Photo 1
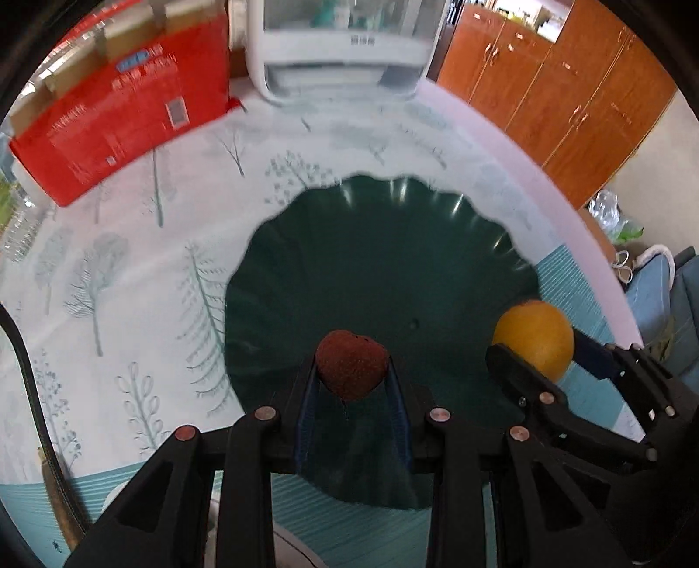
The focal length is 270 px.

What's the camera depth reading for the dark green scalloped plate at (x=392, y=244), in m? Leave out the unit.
0.199
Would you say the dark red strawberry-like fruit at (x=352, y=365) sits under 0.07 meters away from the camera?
no
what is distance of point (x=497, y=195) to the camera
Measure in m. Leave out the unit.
0.264
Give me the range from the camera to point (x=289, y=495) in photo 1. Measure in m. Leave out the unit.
0.130
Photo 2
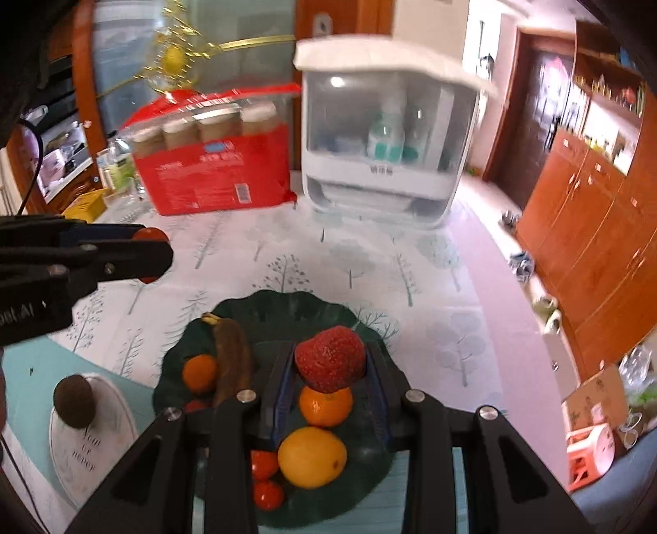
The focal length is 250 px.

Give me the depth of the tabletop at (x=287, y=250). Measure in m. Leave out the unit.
0.358
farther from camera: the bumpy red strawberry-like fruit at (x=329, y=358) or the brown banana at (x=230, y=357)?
brown banana
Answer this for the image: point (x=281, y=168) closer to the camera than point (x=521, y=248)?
yes
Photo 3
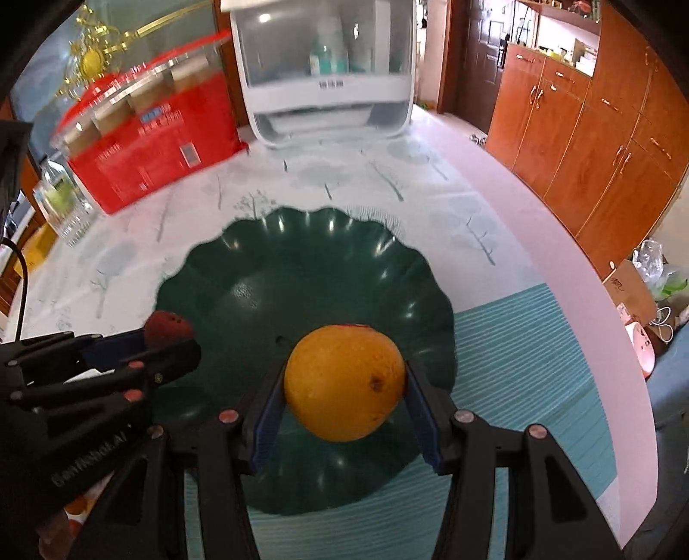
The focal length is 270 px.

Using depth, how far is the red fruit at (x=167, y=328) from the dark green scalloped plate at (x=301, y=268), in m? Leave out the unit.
0.119
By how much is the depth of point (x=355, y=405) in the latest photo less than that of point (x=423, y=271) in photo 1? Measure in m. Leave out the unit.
0.103
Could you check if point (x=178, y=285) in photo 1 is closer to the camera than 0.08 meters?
no
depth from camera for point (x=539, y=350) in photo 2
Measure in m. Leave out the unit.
0.256
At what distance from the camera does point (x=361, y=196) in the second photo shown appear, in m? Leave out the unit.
0.393
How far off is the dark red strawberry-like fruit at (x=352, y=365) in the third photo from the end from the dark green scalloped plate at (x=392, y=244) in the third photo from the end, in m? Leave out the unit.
0.120
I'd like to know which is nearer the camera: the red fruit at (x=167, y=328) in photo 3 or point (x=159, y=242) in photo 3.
red fruit at (x=167, y=328) in photo 3
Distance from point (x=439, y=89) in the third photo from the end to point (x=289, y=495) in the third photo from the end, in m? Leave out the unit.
0.619
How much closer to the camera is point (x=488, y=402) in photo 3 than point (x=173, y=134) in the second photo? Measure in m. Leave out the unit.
0.130
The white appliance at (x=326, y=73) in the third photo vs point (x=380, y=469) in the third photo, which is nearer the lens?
point (x=380, y=469) in the third photo
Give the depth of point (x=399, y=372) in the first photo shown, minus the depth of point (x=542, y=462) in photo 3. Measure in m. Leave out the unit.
0.054
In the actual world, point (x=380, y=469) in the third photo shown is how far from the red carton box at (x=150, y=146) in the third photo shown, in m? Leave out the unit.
0.463
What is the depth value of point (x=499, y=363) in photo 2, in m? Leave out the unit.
0.248
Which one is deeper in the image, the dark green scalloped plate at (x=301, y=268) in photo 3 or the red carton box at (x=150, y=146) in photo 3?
red carton box
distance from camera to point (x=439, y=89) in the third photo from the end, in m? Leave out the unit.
0.384
